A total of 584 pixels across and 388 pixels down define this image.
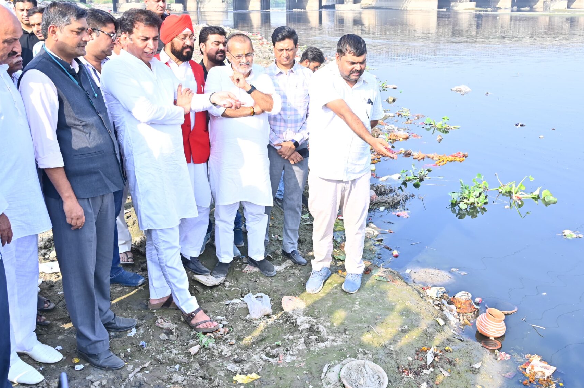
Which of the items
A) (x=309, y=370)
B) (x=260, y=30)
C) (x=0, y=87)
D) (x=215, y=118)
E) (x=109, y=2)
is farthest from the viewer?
(x=109, y=2)

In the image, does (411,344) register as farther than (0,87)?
Yes

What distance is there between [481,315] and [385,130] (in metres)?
5.75

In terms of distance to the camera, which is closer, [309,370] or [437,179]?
[309,370]

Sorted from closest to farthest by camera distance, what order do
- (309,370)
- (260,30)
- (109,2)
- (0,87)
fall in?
(0,87)
(309,370)
(260,30)
(109,2)

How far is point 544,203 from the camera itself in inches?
253

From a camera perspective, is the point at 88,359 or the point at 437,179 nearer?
the point at 88,359

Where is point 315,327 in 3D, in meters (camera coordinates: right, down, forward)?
(0.18, 0.96, 3.77)

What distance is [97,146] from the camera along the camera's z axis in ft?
10.2

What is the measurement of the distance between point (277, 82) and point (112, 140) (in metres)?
1.80

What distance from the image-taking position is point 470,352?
3.70 m

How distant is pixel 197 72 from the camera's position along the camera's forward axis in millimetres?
4269

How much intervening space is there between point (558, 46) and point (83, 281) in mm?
25105

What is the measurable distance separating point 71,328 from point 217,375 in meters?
1.12

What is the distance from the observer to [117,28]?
13.9 ft

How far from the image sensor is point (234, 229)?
4.85 metres

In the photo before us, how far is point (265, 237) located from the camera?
493cm

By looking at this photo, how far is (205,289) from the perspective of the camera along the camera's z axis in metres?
4.26

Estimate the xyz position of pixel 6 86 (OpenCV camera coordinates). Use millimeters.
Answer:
(-1489, -568, 2823)

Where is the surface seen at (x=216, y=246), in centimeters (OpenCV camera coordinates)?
(-63, 44, 442)

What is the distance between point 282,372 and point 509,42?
84.4 ft

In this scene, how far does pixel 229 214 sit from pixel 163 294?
2.67ft

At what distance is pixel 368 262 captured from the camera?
488 cm
